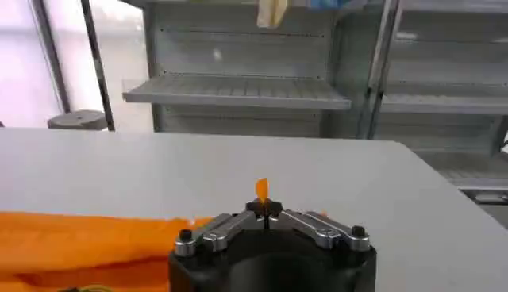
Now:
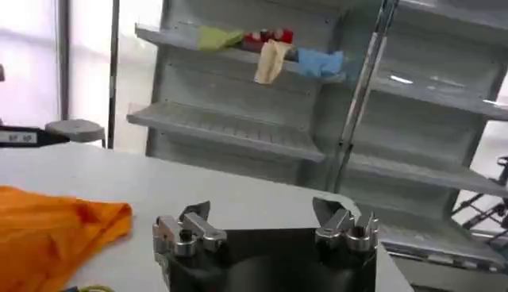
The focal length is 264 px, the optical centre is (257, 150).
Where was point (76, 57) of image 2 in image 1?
[63, 43]
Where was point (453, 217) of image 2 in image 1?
[503, 150]
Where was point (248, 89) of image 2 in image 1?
[252, 42]
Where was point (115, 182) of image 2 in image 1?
[103, 169]
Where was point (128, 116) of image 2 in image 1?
[123, 94]
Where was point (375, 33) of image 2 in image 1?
out of view
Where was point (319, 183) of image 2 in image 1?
[349, 133]
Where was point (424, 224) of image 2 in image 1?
[471, 162]
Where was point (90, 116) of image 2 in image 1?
[93, 104]
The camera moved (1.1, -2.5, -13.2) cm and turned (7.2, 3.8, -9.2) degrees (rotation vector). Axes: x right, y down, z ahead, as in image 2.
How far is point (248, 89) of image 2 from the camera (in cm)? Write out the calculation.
Same point in image 1: (252, 42)
Lens distortion: small
Corrected for the turn = (252, 42) rotated by (-7.2, -3.8, 9.2) degrees = (249, 78)
Disparity in y = 78 − 89 = -11 px
Pixels from centre = 78 − 150 = -72 px
Depth = (focal length × move down − pixels from centre × move ahead) ÷ disparity = (264 × (-2.5) − (-72) × (-13.2)) ÷ (-11) = (-660 − 950.4) ÷ (-11) = -1610.4 ÷ (-11) = 146.4 cm
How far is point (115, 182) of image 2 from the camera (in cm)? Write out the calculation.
Same point in image 1: (103, 169)
Lens distortion: small
Corrected for the turn = (103, 169) rotated by (-7.2, -3.8, 9.2) degrees = (73, 176)
Disparity in x = 73 − 115 = -42 px
Pixels from centre = 73 − 257 = -184 px
Depth = (focal length × move right − pixels from centre × move ahead) ÷ disparity = (264 × 1.1 − (-184) × (-13.2)) ÷ (-42) = (290.4 − 2428.8) ÷ (-42) = -2138.4 ÷ (-42) = 50.9 cm
